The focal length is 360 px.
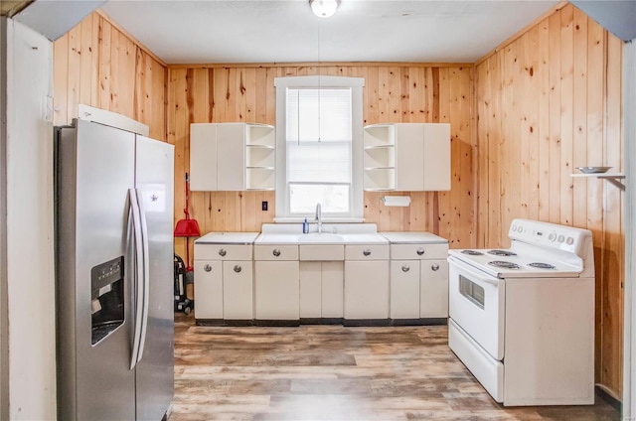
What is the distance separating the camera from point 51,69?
121 centimetres

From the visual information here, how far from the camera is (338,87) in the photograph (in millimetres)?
3936

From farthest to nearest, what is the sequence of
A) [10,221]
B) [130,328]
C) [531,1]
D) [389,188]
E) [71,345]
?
[389,188] > [531,1] > [130,328] > [71,345] > [10,221]

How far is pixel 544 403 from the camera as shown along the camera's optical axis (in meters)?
2.21

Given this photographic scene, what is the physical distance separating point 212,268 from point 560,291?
9.30 feet

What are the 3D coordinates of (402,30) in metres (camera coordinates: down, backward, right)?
(-1.57, -3.10, 0.74)

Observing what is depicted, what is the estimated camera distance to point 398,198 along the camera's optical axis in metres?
3.86

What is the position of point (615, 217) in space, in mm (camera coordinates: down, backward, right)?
(46, -2170, 1818)

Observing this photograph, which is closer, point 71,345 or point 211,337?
point 71,345

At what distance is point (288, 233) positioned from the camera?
393cm

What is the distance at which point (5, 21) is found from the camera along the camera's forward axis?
3.37ft

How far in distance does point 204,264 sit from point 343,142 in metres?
1.97

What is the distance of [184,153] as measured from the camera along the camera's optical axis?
3.97 metres

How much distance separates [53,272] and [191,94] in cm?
315

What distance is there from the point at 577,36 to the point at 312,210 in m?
2.72

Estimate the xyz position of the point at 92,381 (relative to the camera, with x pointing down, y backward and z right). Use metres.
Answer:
(0.66, -1.37, -0.87)

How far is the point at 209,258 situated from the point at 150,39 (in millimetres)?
2106

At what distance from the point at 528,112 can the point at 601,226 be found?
1.21 metres

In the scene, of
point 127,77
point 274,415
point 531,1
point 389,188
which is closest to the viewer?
point 274,415

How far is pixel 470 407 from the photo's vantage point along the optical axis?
220cm

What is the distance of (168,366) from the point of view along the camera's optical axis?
2057 millimetres

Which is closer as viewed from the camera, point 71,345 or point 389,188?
point 71,345

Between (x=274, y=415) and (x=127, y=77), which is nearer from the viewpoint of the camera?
(x=274, y=415)
